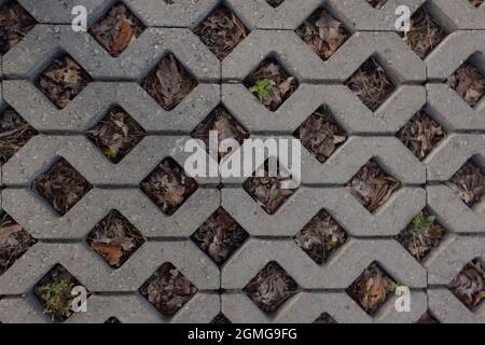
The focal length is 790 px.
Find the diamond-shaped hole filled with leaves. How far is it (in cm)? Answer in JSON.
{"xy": [61, 185], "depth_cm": 153.0}
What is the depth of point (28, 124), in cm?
152.0
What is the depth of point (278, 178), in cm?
154.4
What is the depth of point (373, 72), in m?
1.568
